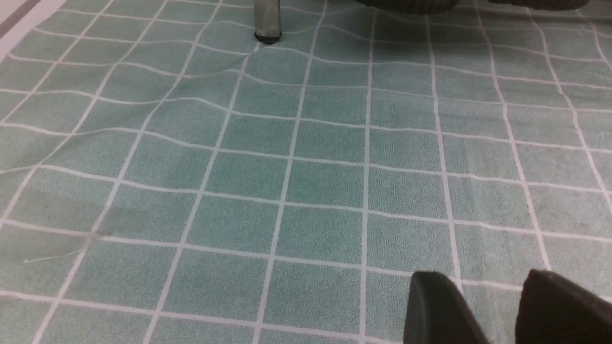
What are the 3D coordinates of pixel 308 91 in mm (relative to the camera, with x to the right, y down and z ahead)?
(2, -61, 383)

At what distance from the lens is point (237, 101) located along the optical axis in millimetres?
369

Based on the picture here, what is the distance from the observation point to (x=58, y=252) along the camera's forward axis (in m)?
0.261

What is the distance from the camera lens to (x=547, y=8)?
0.340m

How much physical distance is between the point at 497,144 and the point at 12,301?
11.86 inches

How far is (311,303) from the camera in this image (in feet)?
0.815

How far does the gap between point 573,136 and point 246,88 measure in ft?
0.761

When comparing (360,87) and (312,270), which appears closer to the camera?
(312,270)

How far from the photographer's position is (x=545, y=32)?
0.463 meters

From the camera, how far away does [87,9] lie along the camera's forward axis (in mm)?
462

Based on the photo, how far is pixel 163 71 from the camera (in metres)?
0.394

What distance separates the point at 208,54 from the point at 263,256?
0.692 feet

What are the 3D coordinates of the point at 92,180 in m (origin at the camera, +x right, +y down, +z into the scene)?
(-0.128, 0.005, 0.302)

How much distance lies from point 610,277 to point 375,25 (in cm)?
28.1

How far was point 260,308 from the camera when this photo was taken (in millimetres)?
245

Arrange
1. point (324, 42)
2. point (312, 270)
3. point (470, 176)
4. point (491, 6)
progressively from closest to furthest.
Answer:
point (312, 270) < point (470, 176) < point (324, 42) < point (491, 6)

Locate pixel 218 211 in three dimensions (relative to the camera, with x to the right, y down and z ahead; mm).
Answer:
(-50, 23, 289)

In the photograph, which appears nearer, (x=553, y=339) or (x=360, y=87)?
(x=553, y=339)

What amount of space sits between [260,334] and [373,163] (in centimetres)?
13.8

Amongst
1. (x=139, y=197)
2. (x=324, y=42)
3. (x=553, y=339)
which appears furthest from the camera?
(x=324, y=42)

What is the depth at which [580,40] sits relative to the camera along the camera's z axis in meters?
0.457

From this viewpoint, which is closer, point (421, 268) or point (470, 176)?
point (421, 268)
